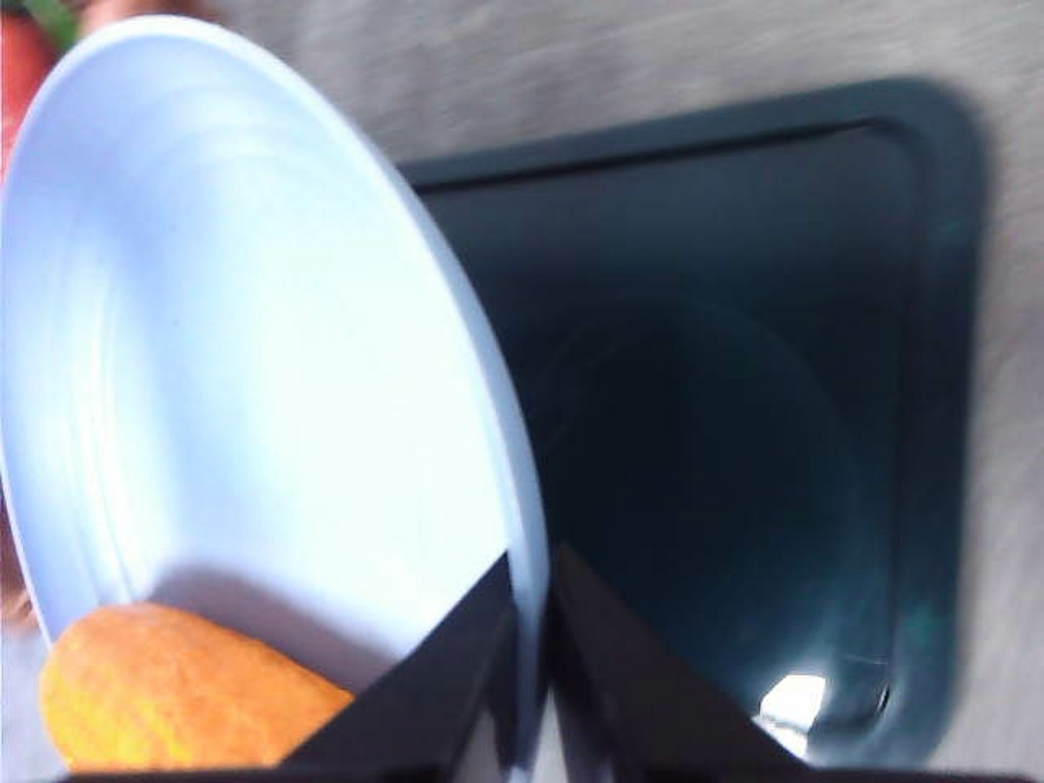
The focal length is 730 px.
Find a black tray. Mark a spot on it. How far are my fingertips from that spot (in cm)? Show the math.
Where the fingertips would meet: at (540, 565), depth ≈ 12.3 cm
Black tray: at (726, 292), depth ≈ 20.0 cm
Forward = object depth - fingertip depth = 20.0 - 12.3 = 7.7 cm
Right of the fingertips ≈ 5.1 cm
Down from the fingertips ≈ -5.6 cm
Straight-line distance = √(forward² + right² + down²) = √(7.7² + 5.1² + (-5.6)²) = 10.8 cm
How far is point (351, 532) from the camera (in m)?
0.164
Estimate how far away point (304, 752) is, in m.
0.067
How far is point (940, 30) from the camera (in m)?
0.181
